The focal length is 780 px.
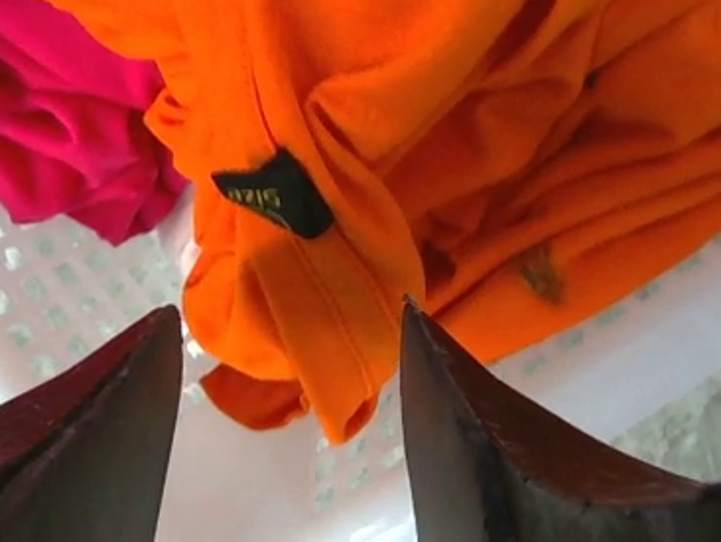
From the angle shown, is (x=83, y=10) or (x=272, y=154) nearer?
(x=272, y=154)

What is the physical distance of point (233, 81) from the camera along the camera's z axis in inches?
5.42

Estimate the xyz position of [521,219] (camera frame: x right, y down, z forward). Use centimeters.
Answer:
(3.7, -1.2, 18.2)

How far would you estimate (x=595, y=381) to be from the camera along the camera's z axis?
6.64 inches

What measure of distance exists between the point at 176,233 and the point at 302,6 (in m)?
0.136

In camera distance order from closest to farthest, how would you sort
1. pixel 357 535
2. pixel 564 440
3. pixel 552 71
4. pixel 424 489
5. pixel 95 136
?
pixel 564 440
pixel 424 489
pixel 552 71
pixel 357 535
pixel 95 136

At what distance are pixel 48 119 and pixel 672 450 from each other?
22.8 cm

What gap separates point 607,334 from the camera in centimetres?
17.4

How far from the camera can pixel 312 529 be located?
18.8 cm

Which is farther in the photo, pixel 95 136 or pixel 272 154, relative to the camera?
pixel 95 136

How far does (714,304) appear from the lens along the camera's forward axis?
6.44 inches

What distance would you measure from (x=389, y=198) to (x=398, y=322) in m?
0.030

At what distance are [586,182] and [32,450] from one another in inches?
5.21

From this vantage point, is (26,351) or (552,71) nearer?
(552,71)

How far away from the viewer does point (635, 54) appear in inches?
6.21

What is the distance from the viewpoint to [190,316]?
217mm

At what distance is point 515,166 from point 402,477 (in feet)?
0.248

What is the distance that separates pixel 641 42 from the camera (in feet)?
0.511

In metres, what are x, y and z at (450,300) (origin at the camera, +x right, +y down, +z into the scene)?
(0.022, 0.007, 0.191)

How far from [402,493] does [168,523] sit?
2.53 inches

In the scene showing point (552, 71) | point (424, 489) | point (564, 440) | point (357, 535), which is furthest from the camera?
point (357, 535)

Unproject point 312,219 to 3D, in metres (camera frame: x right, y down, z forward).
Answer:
(-0.009, -0.009, 0.140)

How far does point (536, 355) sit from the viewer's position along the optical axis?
0.185m
